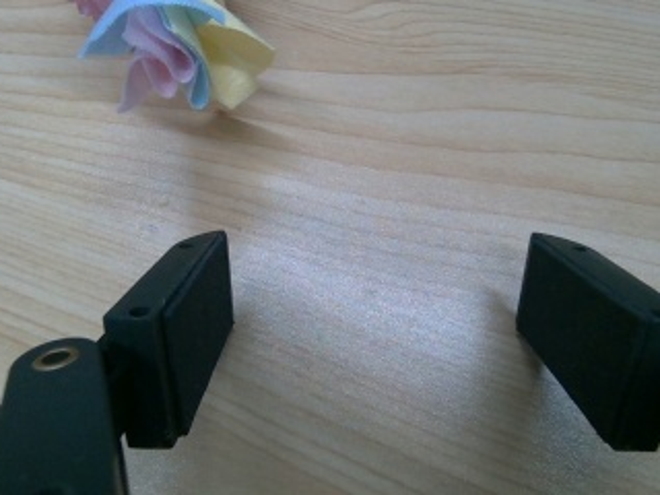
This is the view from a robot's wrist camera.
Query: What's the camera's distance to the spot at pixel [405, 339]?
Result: 4.0 inches
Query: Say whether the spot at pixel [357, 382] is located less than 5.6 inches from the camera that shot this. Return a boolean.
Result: True
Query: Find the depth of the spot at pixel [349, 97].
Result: 5.4 inches
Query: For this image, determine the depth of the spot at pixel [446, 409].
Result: 3.7 inches
